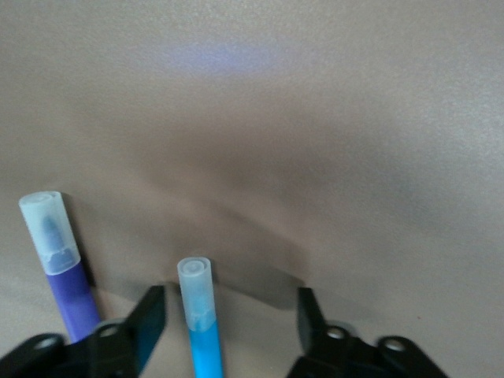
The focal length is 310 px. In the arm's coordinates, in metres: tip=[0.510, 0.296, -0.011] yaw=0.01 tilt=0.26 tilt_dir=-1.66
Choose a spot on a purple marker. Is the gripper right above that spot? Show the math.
Purple marker: pixel (42, 208)
Where the gripper would land: (233, 301)
Gap right in the image ~ -0.080 m
Gap up in the image ~ 0.061 m
Image right, in the arm's axes = (cos(yaw), sin(yaw)) = (cos(0.01), sin(0.01)) = (1.000, 0.010)
Image up, in the arm's axes = (-sin(yaw), cos(yaw)) = (-0.010, 1.000)
Move = gap right * image right + gap up * image up = -0.080 * (1.000, 0.010) + 0.061 * (-0.010, 1.000) = (-0.081, 0.060) m
Target = tip + move = (0.510, 0.296) + (-0.081, 0.060) = (0.429, 0.356) m
Length of the move = sqrt((-0.081)**2 + 0.060**2) = 0.101 m
Lined up (within 0.02 m)? 0.101 >= 0.02, so no
